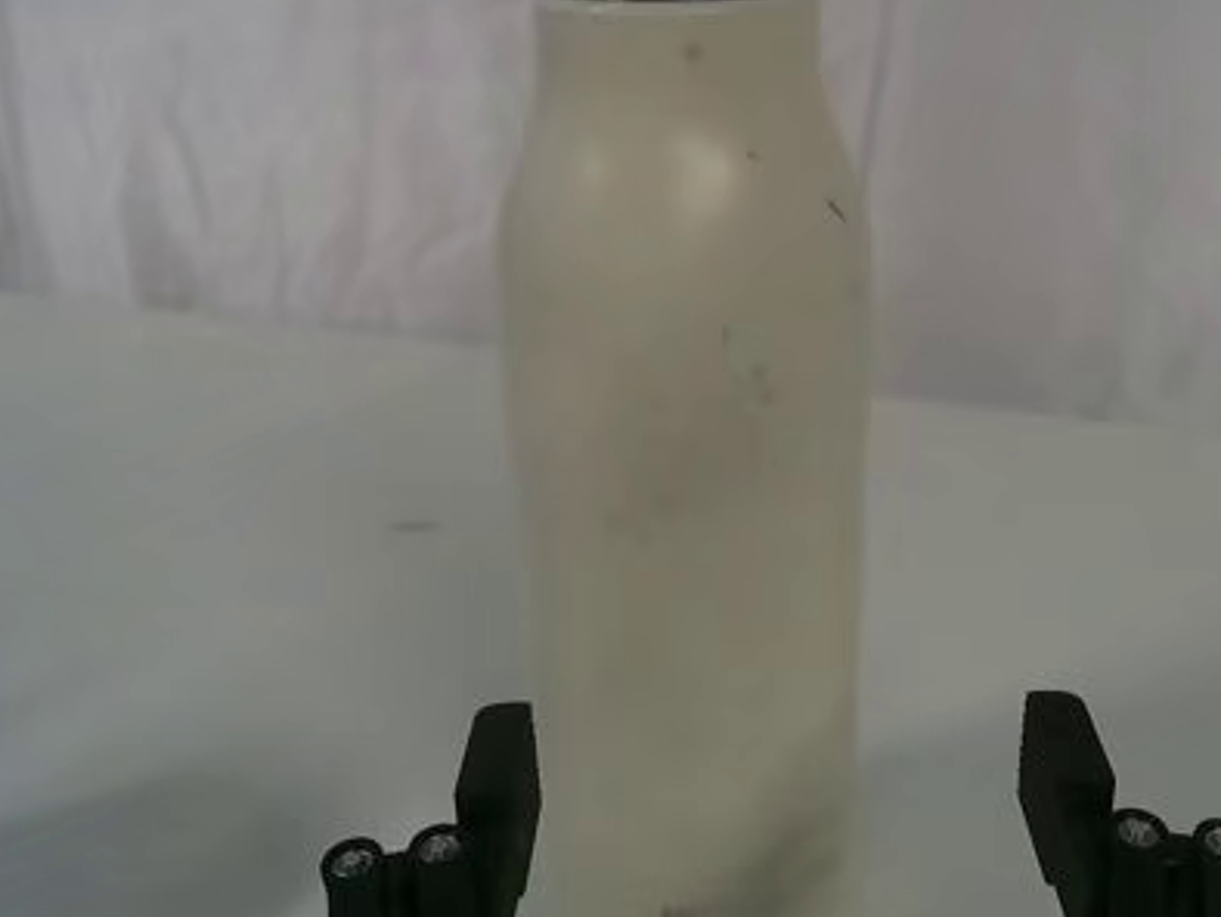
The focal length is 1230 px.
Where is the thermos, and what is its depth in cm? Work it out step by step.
Location: (683, 478)
Opposite edges: (509, 432), (866, 432)
Apparent size = 866 − 509 = 357 px
Real size ≈ 6.6 cm
Depth = focal length × real size / apparent size = 1230 × 6.6 / 357 = 22.7 cm
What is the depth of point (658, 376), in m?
0.205
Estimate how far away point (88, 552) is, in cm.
43.3
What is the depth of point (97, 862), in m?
0.295
